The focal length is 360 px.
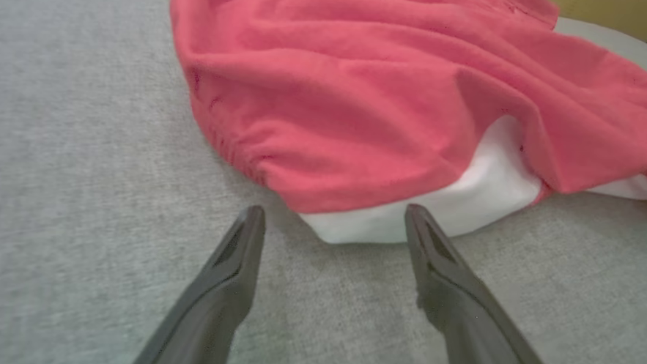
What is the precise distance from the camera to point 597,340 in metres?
0.119

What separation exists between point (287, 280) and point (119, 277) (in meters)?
0.047

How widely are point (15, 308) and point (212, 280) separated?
5.7 cm

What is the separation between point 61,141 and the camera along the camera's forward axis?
0.127 metres

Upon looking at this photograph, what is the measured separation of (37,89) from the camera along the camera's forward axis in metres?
0.142

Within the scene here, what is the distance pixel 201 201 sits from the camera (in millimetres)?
121

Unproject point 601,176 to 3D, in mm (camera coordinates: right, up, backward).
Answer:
(114, 2, -142)

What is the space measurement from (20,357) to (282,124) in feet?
0.297

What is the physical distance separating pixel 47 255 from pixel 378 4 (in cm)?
14.5

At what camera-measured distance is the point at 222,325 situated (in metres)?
0.073

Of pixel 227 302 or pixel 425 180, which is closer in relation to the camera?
pixel 227 302

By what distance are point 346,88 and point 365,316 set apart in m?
0.070

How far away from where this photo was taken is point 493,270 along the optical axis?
12.8 centimetres

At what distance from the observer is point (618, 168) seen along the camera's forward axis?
13.9 cm

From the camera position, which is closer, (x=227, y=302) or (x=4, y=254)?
(x=227, y=302)

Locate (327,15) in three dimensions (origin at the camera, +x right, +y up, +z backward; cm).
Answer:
(0.2, 6.8, -14.7)

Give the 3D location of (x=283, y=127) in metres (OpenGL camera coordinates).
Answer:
(-0.013, 0.018, -0.115)

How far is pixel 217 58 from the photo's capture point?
0.112 m

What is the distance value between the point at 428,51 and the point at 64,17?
0.600ft

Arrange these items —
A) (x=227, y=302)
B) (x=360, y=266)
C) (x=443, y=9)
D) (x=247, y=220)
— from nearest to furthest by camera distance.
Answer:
1. (x=227, y=302)
2. (x=247, y=220)
3. (x=360, y=266)
4. (x=443, y=9)

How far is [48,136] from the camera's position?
0.418 ft

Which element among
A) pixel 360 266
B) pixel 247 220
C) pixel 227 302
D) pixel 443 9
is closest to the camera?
pixel 227 302
